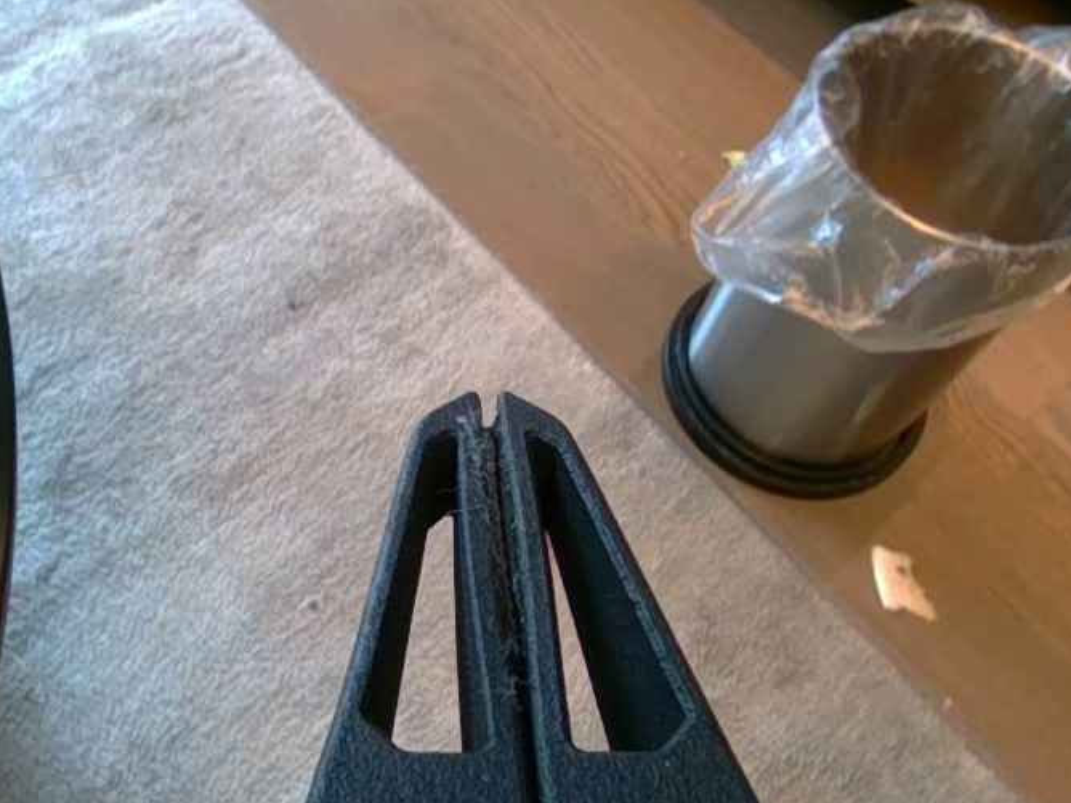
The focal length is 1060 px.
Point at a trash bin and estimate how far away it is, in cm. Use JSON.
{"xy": [970, 148], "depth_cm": 72.2}
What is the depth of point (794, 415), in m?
0.805
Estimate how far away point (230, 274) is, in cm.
93.6
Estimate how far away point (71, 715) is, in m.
0.753
